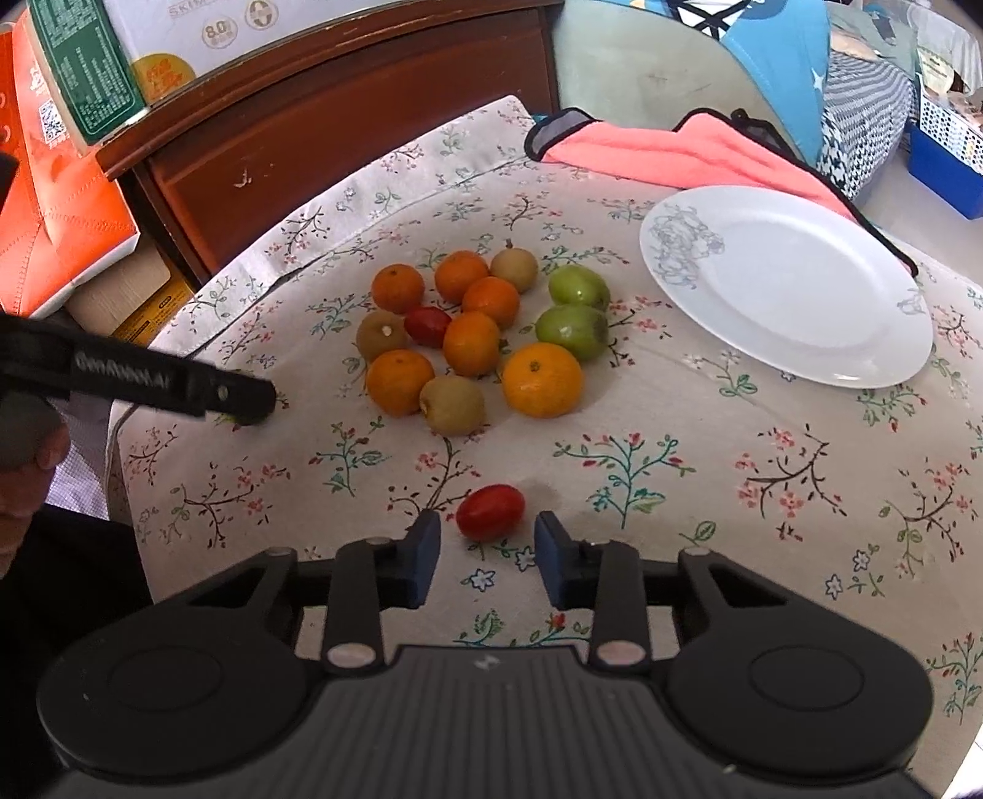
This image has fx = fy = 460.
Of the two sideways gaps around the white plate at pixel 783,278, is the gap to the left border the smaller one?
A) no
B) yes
A
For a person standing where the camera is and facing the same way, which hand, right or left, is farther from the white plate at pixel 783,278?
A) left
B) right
A
